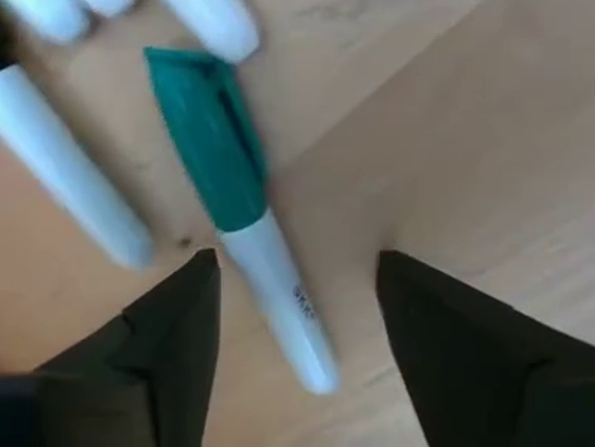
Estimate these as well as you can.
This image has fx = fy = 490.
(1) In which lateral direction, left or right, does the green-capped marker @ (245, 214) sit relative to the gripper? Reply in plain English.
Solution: Left, that's it.
